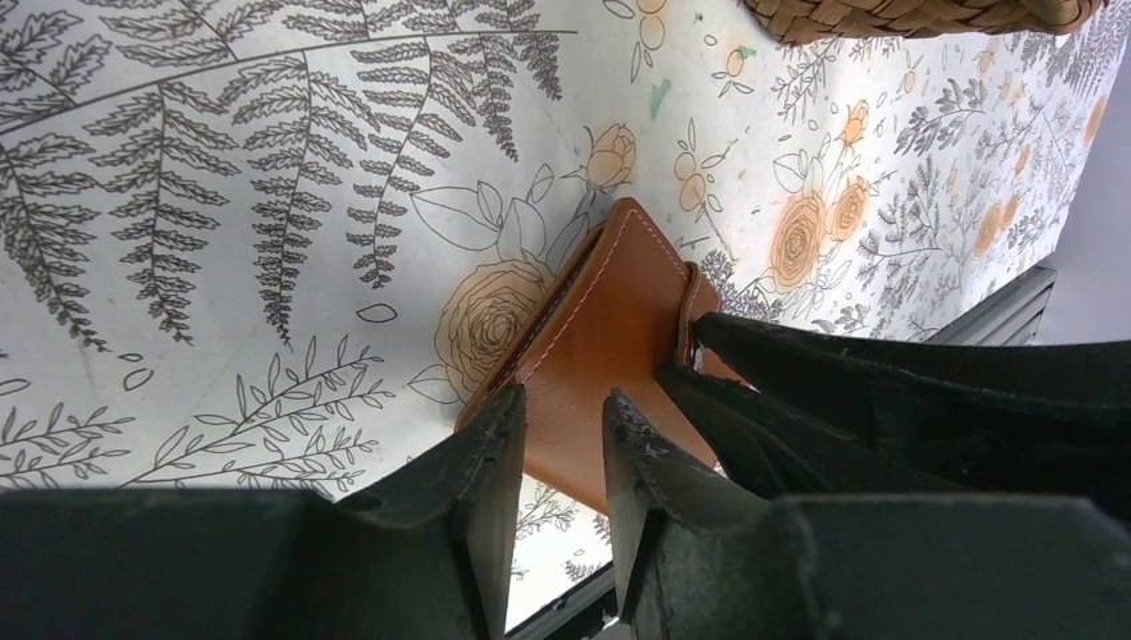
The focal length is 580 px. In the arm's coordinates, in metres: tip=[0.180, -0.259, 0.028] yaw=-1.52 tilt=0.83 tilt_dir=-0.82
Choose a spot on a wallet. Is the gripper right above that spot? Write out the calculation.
Wallet: pixel (606, 327)
Going straight down, the gripper lands at: (542, 388)
Gap right in the image ≈ 0.023 m
Gap up in the image ≈ 0.012 m
Image right, in the arm's axes = (cos(yaw), sin(yaw)) = (cos(-1.52), sin(-1.52)) = (0.051, -0.999)
Image up, in the arm's axes = (-sin(yaw), cos(yaw)) = (0.999, 0.051)
Move = gap right × image right + gap up × image up = 0.023 × (0.051, -0.999) + 0.012 × (0.999, 0.051) = (0.013, -0.022) m
New position = tip + move = (0.180, -0.259) + (0.013, -0.022) = (0.193, -0.281) m
Length of the move = √(0.013² + (-0.022)²) = 0.026 m
Lined up (within 0.02 m)? 0.026 ≥ 0.02, so no
